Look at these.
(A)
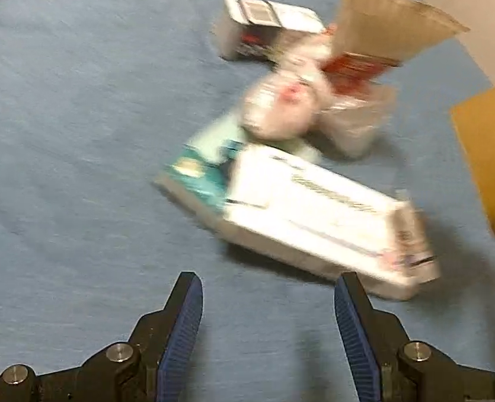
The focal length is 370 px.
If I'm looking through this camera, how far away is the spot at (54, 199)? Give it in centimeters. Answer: 16.4 centimeters
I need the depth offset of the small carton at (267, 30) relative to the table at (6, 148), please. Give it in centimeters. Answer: 7.0 centimeters
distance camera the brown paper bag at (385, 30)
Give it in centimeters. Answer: 16.9 centimeters
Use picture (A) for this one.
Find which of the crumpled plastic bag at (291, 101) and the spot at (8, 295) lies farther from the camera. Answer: The crumpled plastic bag at (291, 101)
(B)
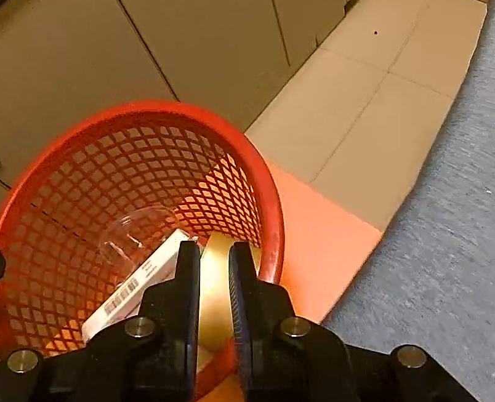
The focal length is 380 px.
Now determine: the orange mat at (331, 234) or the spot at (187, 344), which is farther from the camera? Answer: The orange mat at (331, 234)
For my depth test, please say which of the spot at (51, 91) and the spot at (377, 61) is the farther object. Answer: The spot at (377, 61)
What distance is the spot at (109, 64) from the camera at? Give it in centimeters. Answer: 64.8 centimeters
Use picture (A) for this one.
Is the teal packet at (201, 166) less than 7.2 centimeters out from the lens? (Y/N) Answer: N
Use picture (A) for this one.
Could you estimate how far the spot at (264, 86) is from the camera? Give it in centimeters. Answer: 17.8 centimeters
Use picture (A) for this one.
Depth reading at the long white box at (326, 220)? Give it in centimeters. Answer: 17.0 centimeters
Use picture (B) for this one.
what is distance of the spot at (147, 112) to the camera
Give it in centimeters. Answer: 24.5 centimeters
